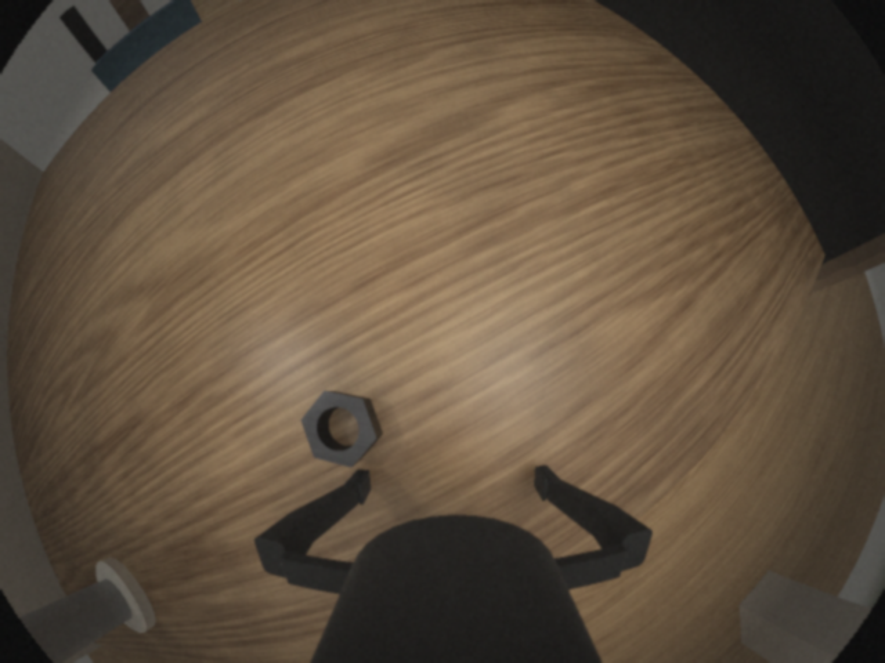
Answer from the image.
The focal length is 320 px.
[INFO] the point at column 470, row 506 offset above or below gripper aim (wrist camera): down: 2 centimeters
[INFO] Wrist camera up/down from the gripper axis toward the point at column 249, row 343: up
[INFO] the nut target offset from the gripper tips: left: 7 centimeters / up: 3 centimeters / forward: 0 centimeters
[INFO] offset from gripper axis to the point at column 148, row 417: left: 25 centimeters / up: 1 centimeter
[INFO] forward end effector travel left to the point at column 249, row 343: 2 centimeters
